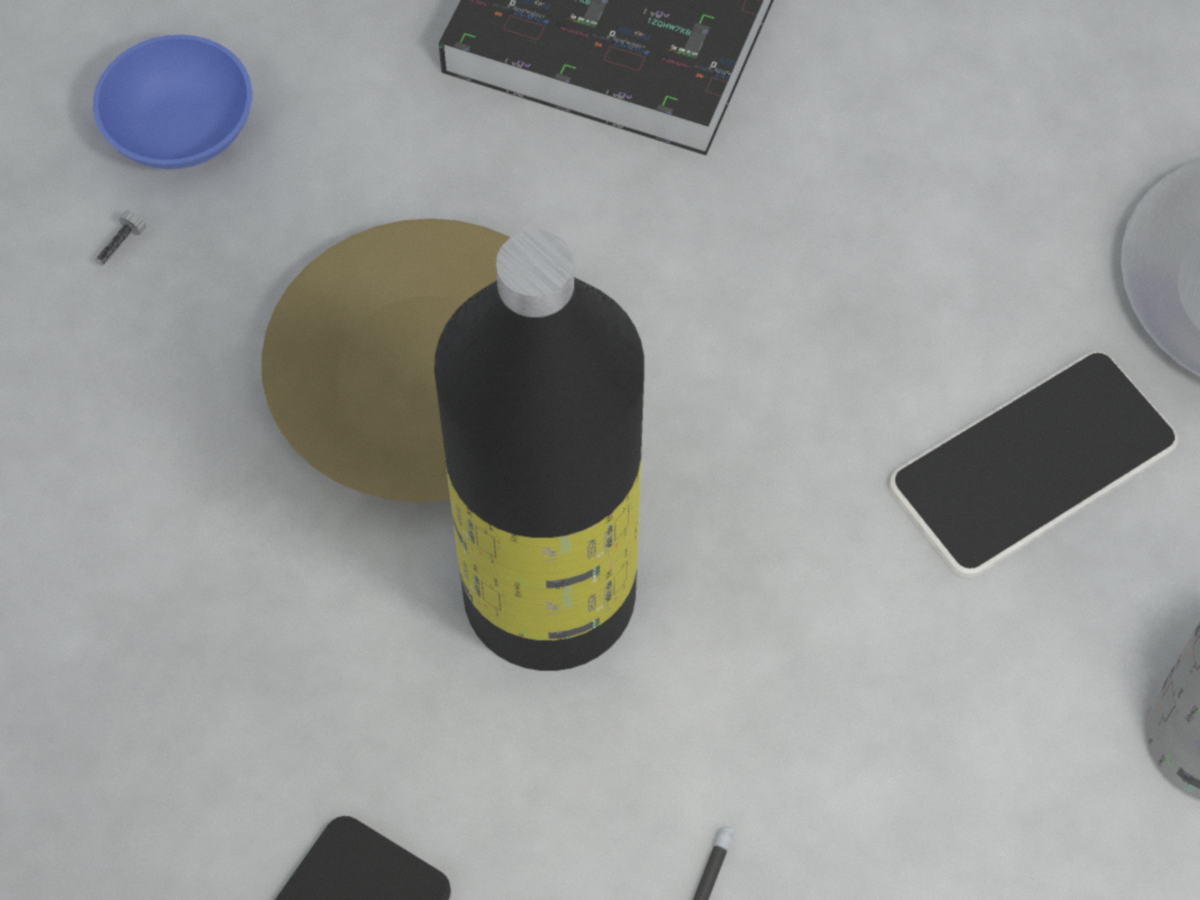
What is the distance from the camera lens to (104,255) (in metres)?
1.24

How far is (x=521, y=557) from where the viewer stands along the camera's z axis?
1017 mm

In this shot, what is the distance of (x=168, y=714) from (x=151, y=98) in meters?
0.37

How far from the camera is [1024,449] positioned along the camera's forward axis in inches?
46.58

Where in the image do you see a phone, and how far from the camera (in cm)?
[1032, 463], 117.9 cm

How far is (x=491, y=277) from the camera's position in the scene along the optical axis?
1.23 metres

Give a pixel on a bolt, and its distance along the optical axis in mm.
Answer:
(126, 229), 1244 mm

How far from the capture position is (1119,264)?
124.5cm

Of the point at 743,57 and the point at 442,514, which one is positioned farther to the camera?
the point at 743,57

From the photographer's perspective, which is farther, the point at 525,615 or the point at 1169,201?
the point at 1169,201

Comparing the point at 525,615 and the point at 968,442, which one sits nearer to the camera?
the point at 525,615

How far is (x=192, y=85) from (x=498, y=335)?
46.4 cm

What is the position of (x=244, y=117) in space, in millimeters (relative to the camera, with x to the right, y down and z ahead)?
(-196, -183, 1255)

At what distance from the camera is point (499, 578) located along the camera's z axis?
1047mm

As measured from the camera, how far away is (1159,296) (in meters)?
1.22

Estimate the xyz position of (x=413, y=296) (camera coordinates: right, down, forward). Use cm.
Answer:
(-10.1, -8.3, 123.0)

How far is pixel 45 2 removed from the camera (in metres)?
1.33

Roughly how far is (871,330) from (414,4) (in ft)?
1.10

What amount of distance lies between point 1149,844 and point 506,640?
1.066ft
